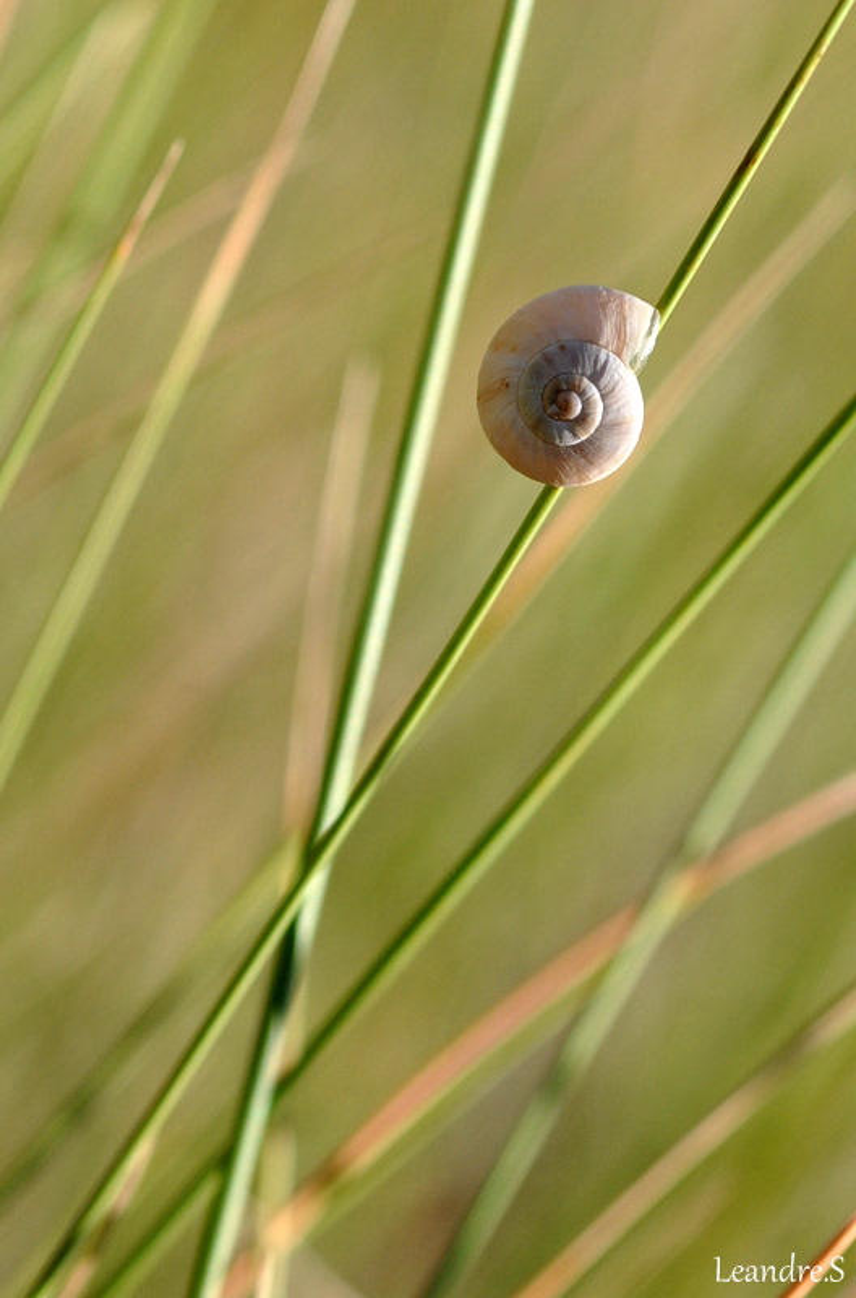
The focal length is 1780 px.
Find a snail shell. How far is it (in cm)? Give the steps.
Location: (568, 383)
Opposite edges: (529, 476), (607, 289)
Size in the image = √((607 - 529)² + (476 - 289)²) = 203 px
Actual size ≈ 1.3 cm
Depth = focal length × actual size / size in the image = 1780 × 1.3 / 203 = 11.4 cm
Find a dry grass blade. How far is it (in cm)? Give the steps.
Location: (326, 594)
Opposite edges: (294, 828), (359, 364)
Size in the image = √((359 - 294)² + (828 - 364)²) = 469 px
Actual size ≈ 4.4 cm
Depth = focal length × actual size / size in the image = 1780 × 4.4 / 469 = 16.7 cm
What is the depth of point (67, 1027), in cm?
22.5
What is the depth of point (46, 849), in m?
0.225
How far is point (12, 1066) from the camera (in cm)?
22.1
